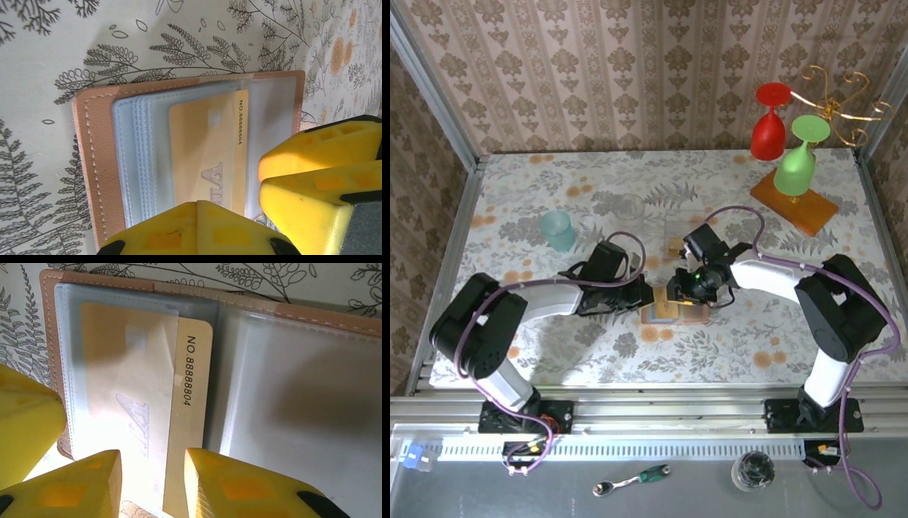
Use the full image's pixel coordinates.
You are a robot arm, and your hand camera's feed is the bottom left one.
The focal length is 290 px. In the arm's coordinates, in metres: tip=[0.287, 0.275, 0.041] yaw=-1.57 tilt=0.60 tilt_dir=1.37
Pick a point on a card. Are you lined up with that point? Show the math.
Card: pixel (152, 470)
Where the gripper would land if lowered straight down: (176, 439)
Gap right in the picture ~ -0.011 m
Gap up in the picture ~ -0.020 m
Picture right, in the arm's axes = (cos(yaw), sin(yaw)) = (cos(-1.57), sin(-1.57)) = (0.001, -1.000)
Picture up, in the arm's axes = (-sin(yaw), cos(yaw)) = (1.000, 0.001)
Move = gap right * picture right + gap up * picture up = -0.011 * (0.001, -1.000) + (-0.020) * (1.000, 0.001) = (-0.020, 0.011) m
Target = tip + move = (0.287, 0.275) + (-0.020, 0.011) = (0.267, 0.286) m
Length of the move = sqrt((-0.020)**2 + 0.011**2) = 0.023 m
Lined up (within 0.02 m)? 0.023 >= 0.02, so no
